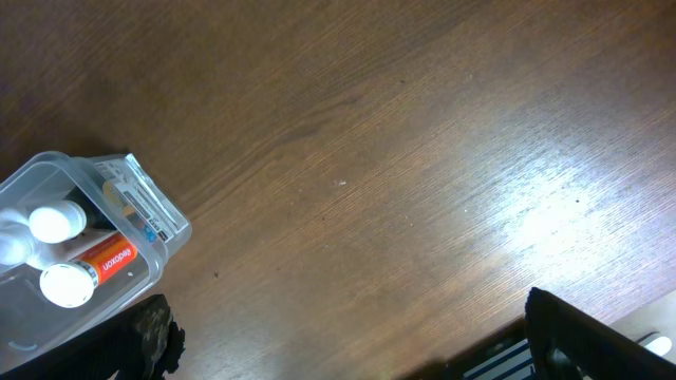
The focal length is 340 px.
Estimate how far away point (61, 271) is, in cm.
23.4
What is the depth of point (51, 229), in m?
0.254
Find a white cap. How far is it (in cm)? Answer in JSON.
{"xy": [57, 221], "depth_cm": 25.2}
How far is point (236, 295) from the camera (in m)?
0.394
